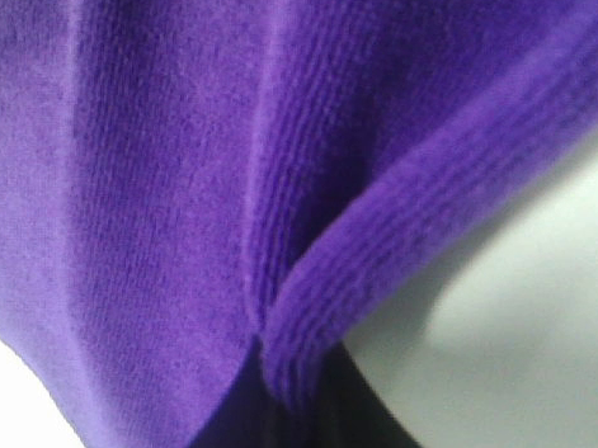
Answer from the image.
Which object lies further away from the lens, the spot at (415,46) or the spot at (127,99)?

the spot at (127,99)

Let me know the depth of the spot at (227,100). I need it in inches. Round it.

approximately 4 inches

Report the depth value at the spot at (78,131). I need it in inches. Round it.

approximately 5 inches

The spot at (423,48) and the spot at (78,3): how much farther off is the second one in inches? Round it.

approximately 1 inch

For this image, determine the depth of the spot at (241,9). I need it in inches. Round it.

approximately 4 inches

